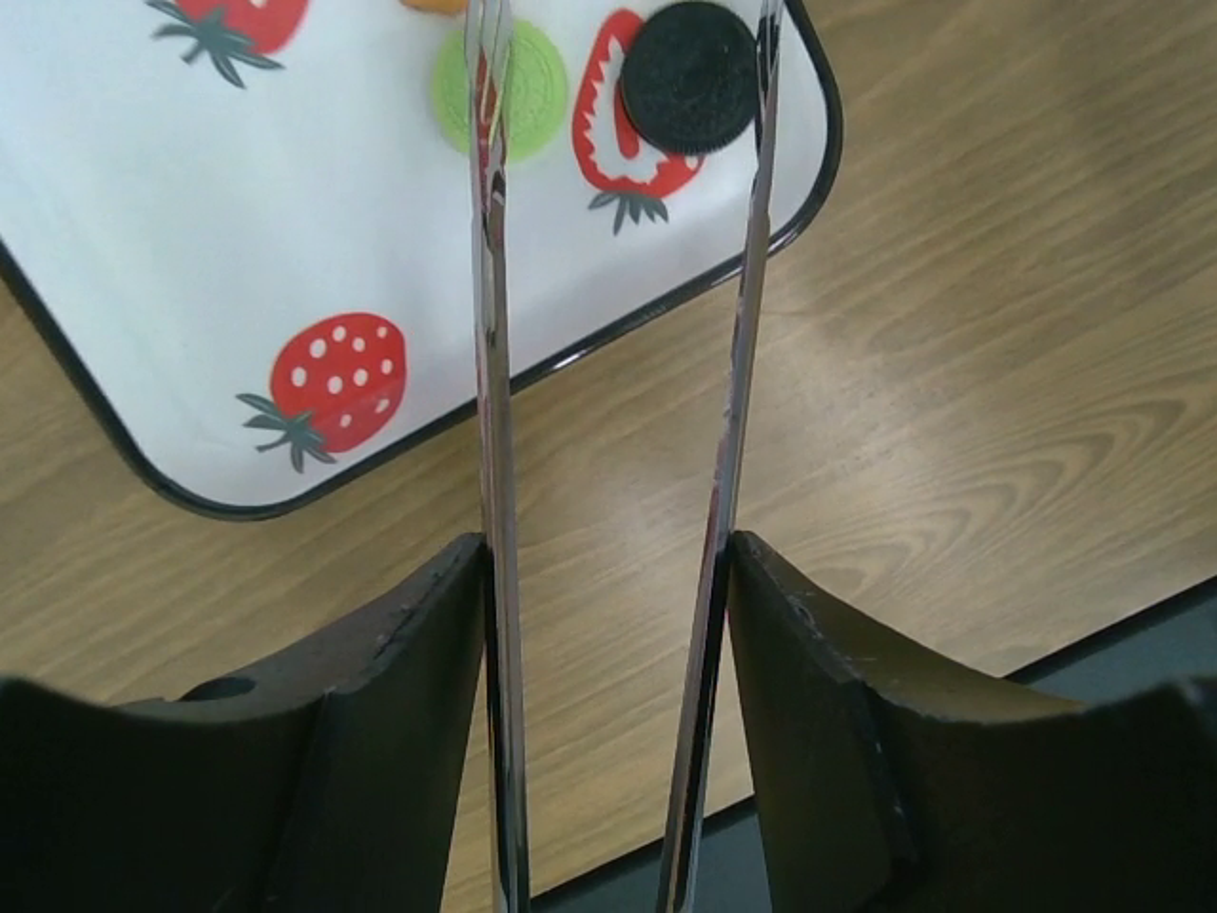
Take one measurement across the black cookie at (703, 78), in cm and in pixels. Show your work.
Real span ≈ 4.4 cm
Edges: (618, 78), (755, 78)
Span in the image = 755 - 618 = 137 px
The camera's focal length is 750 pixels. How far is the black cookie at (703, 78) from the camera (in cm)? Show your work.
Distance = focal length · real span / span in the image = 750 · 4.4 / 137 = 24.1 cm
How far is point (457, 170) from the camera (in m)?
0.25
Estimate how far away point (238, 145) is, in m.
0.24
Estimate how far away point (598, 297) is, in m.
0.26
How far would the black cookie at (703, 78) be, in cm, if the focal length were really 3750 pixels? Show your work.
Distance = focal length · real span / span in the image = 3750 · 4.4 / 137 = 120.4 cm
